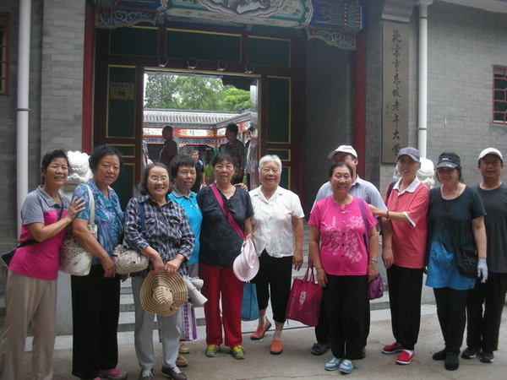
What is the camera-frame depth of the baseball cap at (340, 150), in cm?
404.0
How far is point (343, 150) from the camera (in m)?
3.978
